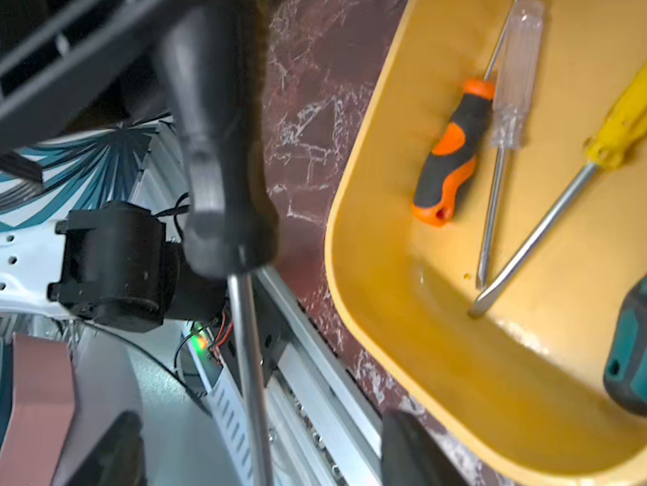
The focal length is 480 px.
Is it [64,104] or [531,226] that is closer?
[64,104]

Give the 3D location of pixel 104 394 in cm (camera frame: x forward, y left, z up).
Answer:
(63.2, 29.1, -18.4)

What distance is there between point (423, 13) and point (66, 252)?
11.24 inches

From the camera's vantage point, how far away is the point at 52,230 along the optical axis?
0.338 m

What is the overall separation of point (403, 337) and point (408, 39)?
14.2 centimetres

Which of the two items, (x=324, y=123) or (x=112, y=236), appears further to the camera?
(x=324, y=123)

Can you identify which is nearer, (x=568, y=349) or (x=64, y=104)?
(x=64, y=104)

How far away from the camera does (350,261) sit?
0.273 m

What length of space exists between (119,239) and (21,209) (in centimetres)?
35.0

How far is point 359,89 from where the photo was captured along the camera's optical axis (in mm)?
362

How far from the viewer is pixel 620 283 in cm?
22.9

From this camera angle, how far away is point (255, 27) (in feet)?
0.269

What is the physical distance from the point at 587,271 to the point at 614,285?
1.1 centimetres

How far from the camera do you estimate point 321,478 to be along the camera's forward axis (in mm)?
344

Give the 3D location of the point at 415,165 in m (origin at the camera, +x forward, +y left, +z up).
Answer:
(0.285, -0.051, 0.043)

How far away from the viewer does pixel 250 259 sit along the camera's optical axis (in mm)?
94

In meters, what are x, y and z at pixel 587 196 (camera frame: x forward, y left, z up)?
(0.239, -0.120, 0.022)

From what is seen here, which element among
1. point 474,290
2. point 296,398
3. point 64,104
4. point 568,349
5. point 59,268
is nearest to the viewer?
point 64,104

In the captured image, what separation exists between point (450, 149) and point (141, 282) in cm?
22.9

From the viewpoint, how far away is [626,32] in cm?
23.2

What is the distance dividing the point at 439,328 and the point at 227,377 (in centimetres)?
22.8

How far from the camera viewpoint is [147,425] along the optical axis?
1.740ft

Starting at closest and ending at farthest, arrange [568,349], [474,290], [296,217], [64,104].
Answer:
[64,104] < [568,349] < [474,290] < [296,217]
